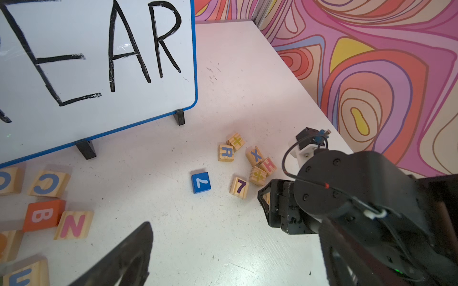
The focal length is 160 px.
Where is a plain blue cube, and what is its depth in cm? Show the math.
Pixel: (201, 180)
Edge pixels: (192, 184), (209, 180)
Size in the image = sqrt((209 - 192)**2 + (184 - 180)**2) = 17 px
True size ~ 3.0 cm
Distance from the camera = focal length * true size / size in the image = 160 * 3.0 / 17 = 28.2 cm
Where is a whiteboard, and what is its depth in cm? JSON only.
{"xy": [85, 84], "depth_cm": 20.6}
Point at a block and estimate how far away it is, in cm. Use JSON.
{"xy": [75, 222], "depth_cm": 20.5}
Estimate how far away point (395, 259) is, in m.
0.132
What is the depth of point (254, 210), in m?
0.315
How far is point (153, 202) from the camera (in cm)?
25.9
